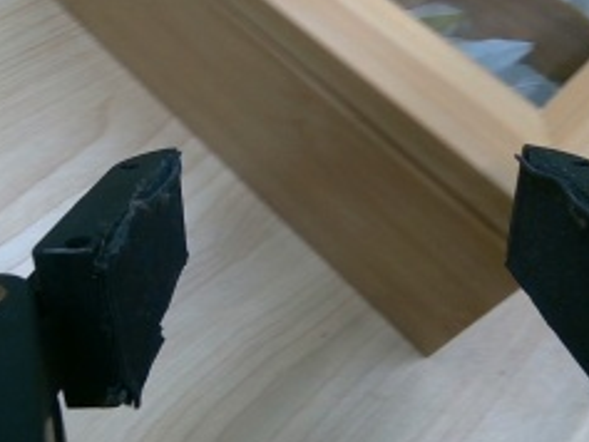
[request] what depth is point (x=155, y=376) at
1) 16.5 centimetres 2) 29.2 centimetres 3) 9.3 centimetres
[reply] 1
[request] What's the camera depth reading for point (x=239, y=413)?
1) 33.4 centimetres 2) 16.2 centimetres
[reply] 2
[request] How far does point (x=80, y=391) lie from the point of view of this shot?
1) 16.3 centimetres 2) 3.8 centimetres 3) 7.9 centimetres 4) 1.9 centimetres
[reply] 3
